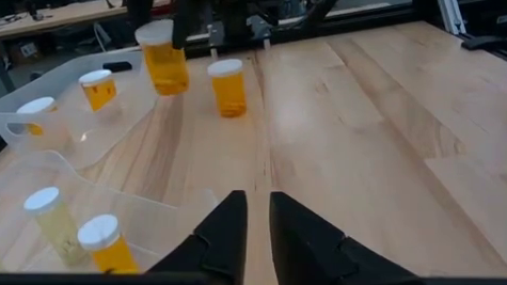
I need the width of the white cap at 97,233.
2.5cm

